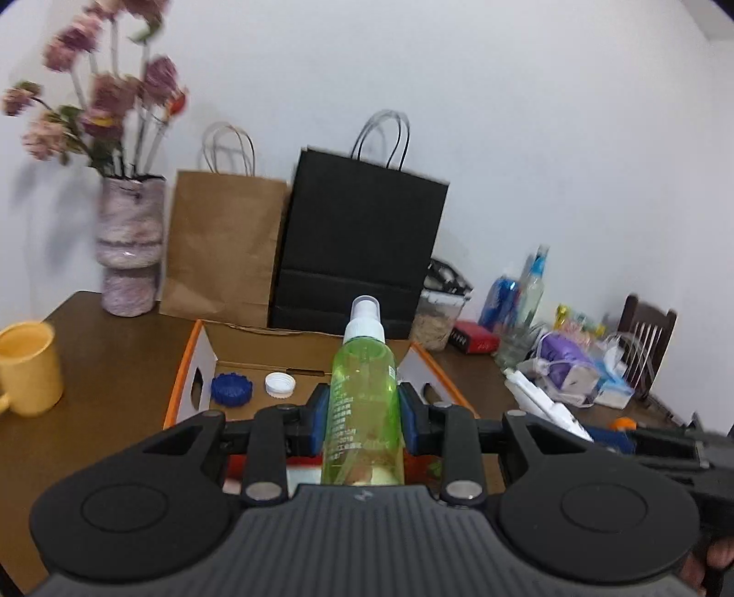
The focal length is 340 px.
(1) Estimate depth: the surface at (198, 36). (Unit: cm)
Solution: 42.6 centimetres
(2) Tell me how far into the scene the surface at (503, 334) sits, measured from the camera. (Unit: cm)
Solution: 72.6 centimetres
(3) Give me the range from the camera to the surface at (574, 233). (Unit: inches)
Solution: 31.1 inches
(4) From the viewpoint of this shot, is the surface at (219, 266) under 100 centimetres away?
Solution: Yes
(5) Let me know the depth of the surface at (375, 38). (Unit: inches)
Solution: 20.0 inches
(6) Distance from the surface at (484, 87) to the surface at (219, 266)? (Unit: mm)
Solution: 643 millimetres
